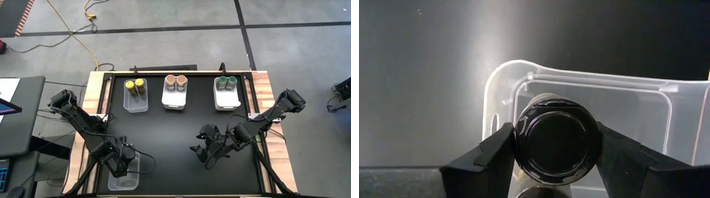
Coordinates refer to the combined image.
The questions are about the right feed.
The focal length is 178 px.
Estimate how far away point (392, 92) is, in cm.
20.5
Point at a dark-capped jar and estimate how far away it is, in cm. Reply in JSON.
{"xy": [556, 142], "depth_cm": 9.1}
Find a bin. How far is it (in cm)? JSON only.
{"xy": [680, 129], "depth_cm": 20.5}
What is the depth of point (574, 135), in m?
0.090
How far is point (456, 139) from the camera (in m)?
0.210
